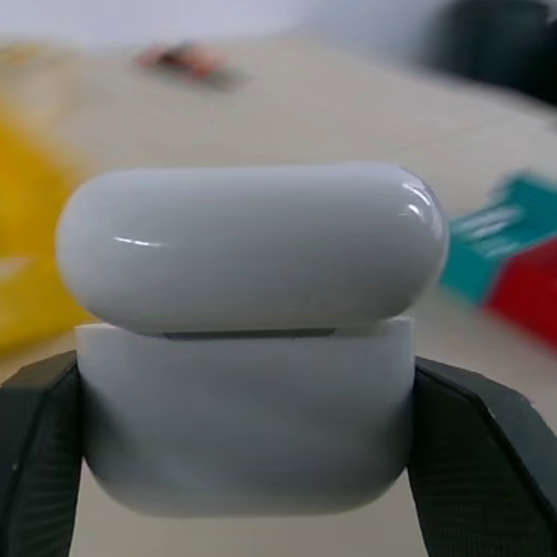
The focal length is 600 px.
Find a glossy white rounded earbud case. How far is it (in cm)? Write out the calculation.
Location: (247, 366)
Edges: (249, 168), (261, 512)
Span in pixels = √((261 − 249)² + (512 − 168)²) = 344 px
Actual span ≈ 4.9 cm
Distance = focal length × actual span ÷ span in pixels = 600 × 4.9 ÷ 344 = 8.5 cm
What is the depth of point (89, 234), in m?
0.079
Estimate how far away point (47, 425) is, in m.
0.076
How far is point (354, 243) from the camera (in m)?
0.076
